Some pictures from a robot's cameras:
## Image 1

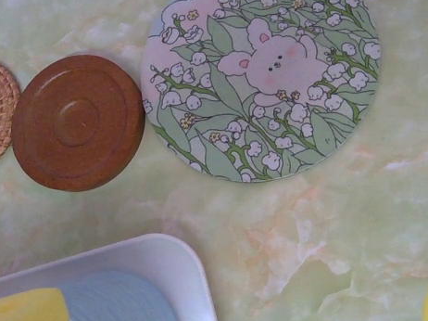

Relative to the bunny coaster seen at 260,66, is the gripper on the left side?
yes
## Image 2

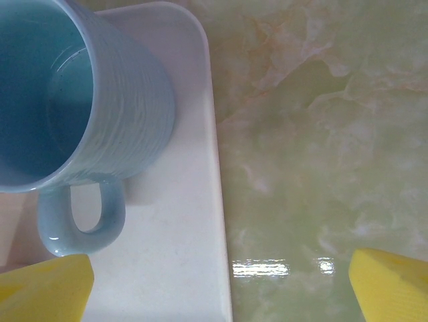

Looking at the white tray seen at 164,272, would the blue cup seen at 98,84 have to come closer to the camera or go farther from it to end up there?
farther
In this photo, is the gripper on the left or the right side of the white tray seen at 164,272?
right
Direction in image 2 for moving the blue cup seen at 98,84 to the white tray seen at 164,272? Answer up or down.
down
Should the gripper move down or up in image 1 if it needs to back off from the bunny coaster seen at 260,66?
down
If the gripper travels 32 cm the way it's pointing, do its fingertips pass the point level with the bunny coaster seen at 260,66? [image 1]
yes
